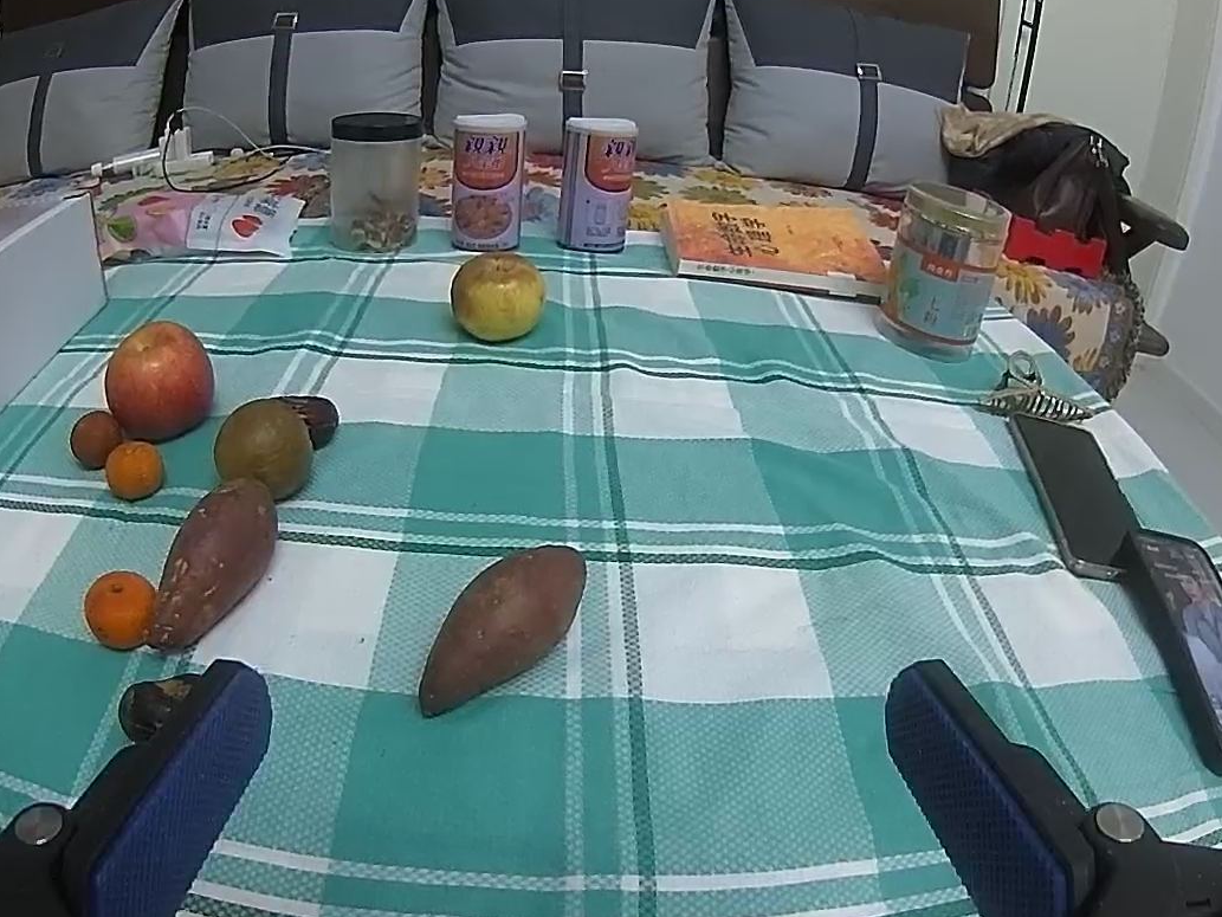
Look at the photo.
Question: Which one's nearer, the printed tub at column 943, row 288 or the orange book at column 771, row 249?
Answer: printed tub

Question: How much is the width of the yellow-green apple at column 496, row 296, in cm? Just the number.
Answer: 6.2

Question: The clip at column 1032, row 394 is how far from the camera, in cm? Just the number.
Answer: 45.2

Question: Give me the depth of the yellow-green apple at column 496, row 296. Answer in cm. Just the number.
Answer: 45.7

